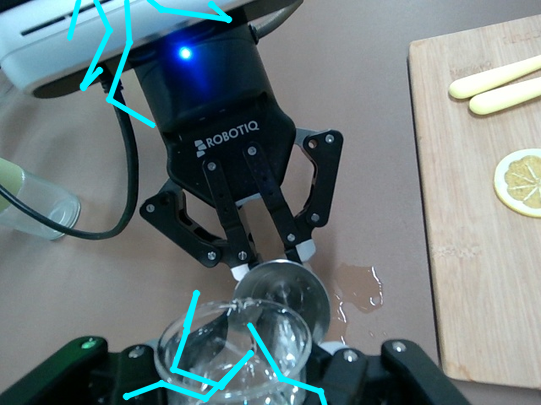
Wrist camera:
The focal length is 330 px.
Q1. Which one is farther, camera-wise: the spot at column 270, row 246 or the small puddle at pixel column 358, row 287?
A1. The spot at column 270, row 246 lies farther out.

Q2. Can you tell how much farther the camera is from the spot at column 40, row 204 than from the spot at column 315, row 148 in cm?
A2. By about 21.5 cm.

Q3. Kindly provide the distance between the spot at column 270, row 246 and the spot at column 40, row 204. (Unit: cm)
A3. About 30.2 cm.

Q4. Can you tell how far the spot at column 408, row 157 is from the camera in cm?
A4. Depth: 32.5 cm.

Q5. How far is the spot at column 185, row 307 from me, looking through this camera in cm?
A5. It's about 34.0 cm away.

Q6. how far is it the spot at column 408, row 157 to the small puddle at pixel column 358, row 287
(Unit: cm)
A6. Around 13.9 cm.

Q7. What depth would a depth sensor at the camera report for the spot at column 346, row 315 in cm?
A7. I'd say 28.5 cm.

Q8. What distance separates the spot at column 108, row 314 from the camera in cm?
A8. 37.0 cm from the camera.

